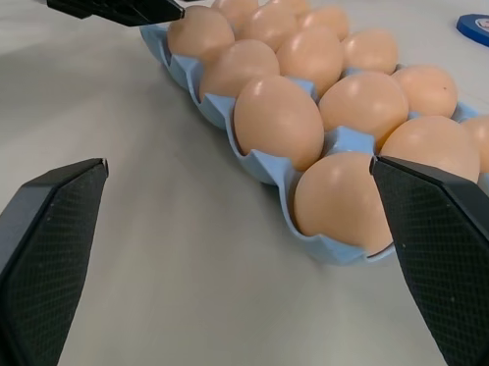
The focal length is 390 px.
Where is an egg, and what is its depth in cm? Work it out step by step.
Pixel: (278, 122)
Opposite edges: (235, 107), (323, 133)
Size in the image = sqrt((323 - 235)^2 + (133 - 107)^2) = 92 px
True size: about 4.5 cm
Depth = focal length * true size / size in the image = 390 * 4.5 / 92 = 19.1 cm
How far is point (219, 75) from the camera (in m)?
0.211
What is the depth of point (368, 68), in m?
0.253
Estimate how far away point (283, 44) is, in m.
0.246
